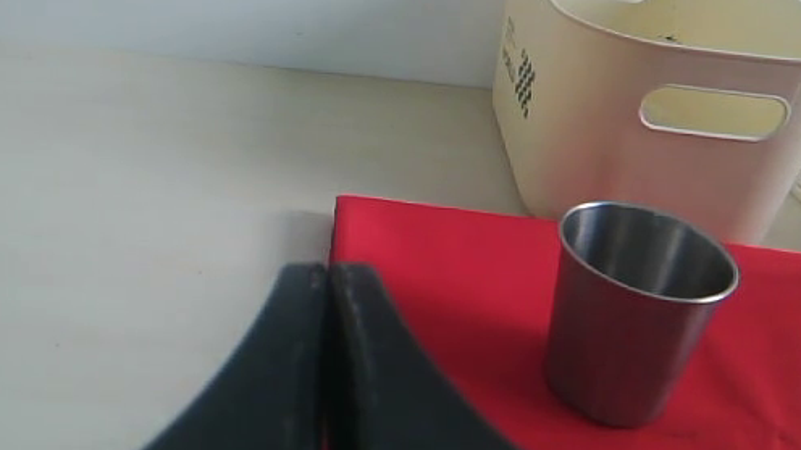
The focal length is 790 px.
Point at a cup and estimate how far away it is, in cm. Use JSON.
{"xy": [645, 302], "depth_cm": 32.6}
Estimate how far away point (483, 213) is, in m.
0.504
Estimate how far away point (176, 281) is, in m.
0.437
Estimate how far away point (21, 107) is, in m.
0.596
